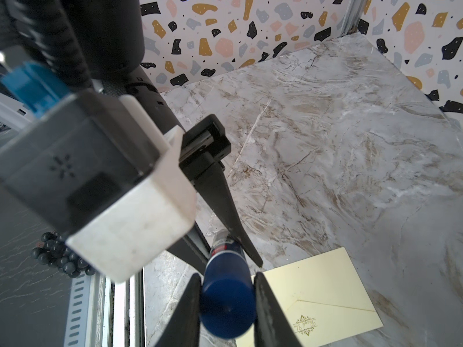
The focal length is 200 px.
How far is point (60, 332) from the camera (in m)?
0.34
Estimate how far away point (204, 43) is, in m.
0.58
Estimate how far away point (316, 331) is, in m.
0.30
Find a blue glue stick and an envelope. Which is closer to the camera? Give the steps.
Blue glue stick: pixel (229, 313), depth ≈ 7.3 cm
Envelope: pixel (317, 287), depth ≈ 32.1 cm
Compare the depths: 7.3 < 32.1
Closer to the camera: blue glue stick
